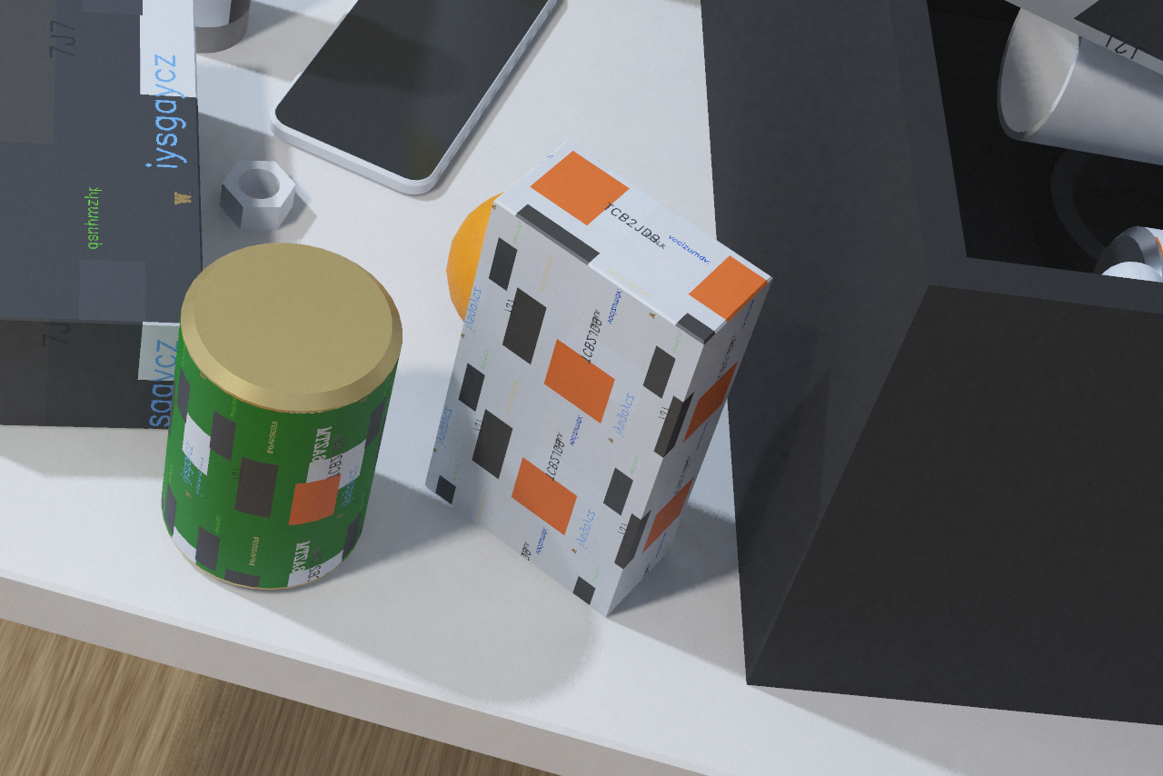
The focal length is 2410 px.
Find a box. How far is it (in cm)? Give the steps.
Position in the image: (591, 373)
Opposite edges: (461, 331), (715, 428)
Size in the image = √((715 - 461)² + (428 - 331)²) = 272 px
Real size ≈ 9.5 cm
Depth = focal length · real size / size in the image = 2410 · 9.5 / 272 = 84.2 cm
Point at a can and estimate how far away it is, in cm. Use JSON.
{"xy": [277, 412], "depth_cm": 78.2}
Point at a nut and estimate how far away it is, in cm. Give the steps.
Position in the image: (262, 183)
Opposite edges: (221, 195), (293, 195)
Size in the image = 293 - 221 = 72 px
Real size ≈ 2.9 cm
Depth = focal length · real size / size in the image = 2410 · 2.9 / 72 = 97.1 cm
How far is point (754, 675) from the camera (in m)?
0.874
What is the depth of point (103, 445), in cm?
89.0
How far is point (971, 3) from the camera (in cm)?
113.7
